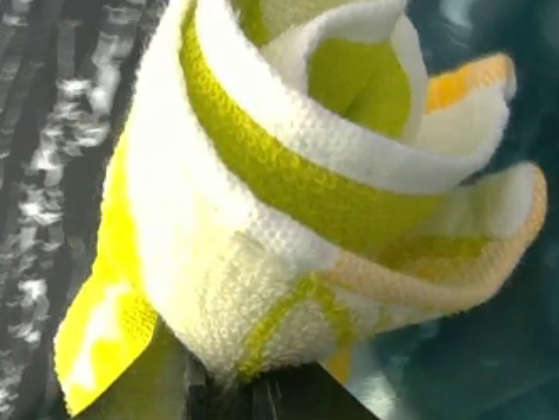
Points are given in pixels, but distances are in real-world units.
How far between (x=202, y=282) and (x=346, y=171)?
0.088 ft

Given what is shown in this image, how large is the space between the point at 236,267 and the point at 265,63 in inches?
1.08

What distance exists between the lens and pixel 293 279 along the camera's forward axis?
89 mm

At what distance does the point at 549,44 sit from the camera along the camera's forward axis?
0.694ft

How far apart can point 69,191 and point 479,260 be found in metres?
0.323

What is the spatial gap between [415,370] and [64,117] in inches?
10.64

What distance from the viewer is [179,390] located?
0.087 m

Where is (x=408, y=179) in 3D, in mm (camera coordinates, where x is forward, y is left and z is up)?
(89, -17, 4)

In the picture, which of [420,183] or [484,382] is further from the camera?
[484,382]

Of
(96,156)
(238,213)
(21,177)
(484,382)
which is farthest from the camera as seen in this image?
(21,177)

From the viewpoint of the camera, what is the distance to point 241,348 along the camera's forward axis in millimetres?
97

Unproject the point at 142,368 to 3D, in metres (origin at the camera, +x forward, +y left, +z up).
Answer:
(0.095, 0.020, -0.023)

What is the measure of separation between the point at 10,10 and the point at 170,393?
0.449 meters

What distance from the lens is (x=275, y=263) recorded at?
0.288 ft

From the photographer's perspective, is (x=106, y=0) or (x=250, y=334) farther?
(x=106, y=0)

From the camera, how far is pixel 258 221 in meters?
0.087

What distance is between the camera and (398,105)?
0.111 m

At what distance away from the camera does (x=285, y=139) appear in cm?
8.5

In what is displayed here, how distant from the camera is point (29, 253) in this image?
41.3 centimetres

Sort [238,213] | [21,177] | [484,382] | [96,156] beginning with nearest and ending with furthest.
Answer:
[238,213], [484,382], [96,156], [21,177]

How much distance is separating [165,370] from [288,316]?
20 millimetres

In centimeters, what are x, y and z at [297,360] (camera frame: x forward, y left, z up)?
(9.5, -0.2, -2.2)

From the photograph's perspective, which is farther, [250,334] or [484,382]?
[484,382]
